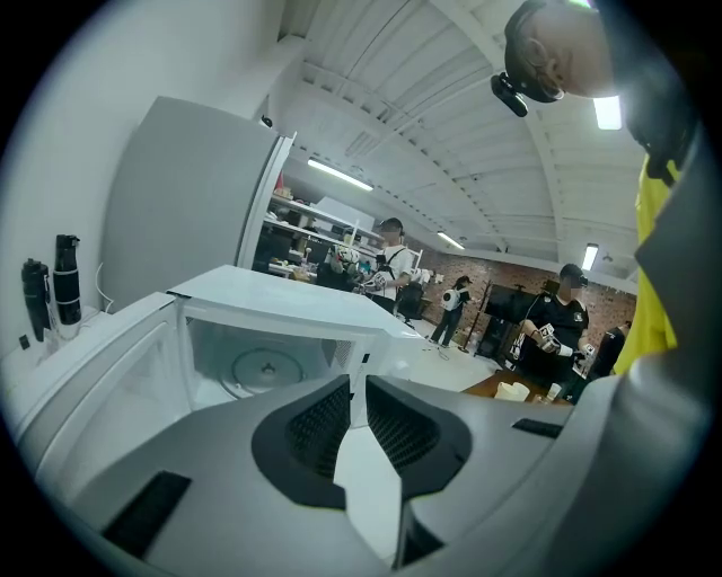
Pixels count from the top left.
camera-to-spot at x=441, y=202 distance (metres) ... 2.98
sensor-to-spot at x=436, y=196 distance (metres) ... 2.85
depth reading for the spot at x=495, y=198 (metres) ... 2.19
far object the spot at x=213, y=305 vs the spot at x=212, y=384 ... spot at x=212, y=384
estimated depth of the spot at x=499, y=234 (metres) ... 3.19
the spot at x=434, y=200 distance to camera (metres) ... 3.01
